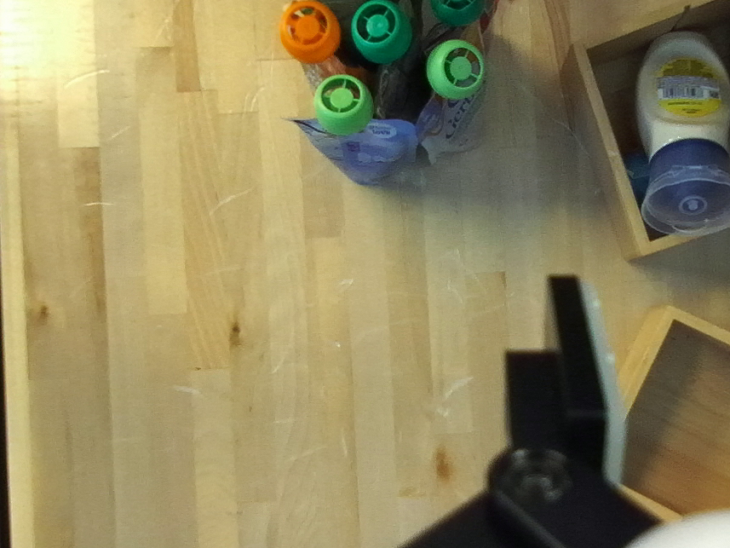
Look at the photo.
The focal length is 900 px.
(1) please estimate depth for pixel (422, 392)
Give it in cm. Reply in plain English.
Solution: I'd estimate 63.3 centimetres.
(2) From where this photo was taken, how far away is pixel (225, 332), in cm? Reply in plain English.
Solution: Depth: 64.9 centimetres.
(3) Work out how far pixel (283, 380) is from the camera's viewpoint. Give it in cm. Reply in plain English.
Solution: I'd estimate 64.3 centimetres.
